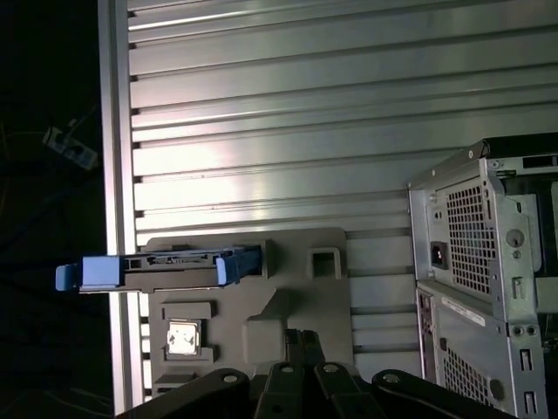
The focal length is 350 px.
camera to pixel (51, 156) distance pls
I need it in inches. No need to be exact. Maybe 50 in.
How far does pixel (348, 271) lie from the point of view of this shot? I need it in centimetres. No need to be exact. That's 36 cm.
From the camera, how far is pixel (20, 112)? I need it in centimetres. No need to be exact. Around 130 cm.
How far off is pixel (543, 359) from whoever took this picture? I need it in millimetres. Around 188 mm.
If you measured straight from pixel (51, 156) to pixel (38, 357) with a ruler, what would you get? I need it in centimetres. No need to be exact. Straight line: 75 cm.
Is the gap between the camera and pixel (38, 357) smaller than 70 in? Yep.
